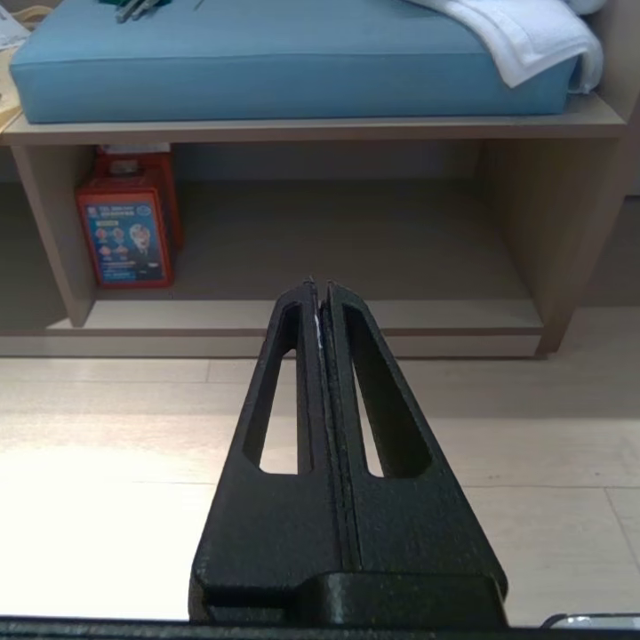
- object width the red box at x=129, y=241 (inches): 5.4
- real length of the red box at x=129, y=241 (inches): 7.6
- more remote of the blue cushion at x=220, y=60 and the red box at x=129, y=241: red box
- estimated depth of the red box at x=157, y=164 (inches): 39.4
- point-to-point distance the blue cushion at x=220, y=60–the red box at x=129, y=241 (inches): 14.8
